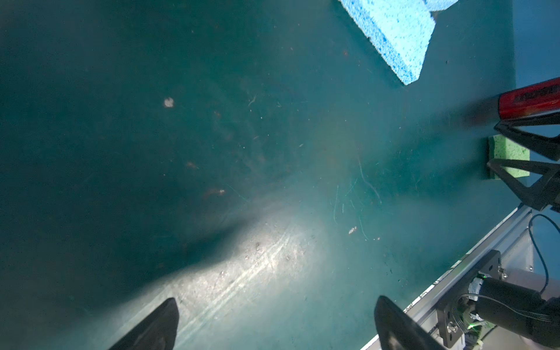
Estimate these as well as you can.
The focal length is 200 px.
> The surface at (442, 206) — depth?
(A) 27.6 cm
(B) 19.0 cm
A
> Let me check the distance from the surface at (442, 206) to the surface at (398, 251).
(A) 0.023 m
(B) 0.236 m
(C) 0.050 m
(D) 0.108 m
D
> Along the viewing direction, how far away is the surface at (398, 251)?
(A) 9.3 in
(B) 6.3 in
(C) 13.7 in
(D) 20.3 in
A
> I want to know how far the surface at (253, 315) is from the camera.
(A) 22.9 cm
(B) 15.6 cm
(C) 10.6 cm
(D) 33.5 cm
B
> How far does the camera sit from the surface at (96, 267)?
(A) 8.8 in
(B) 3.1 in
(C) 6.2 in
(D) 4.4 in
D
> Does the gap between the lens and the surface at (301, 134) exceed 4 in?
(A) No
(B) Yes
B
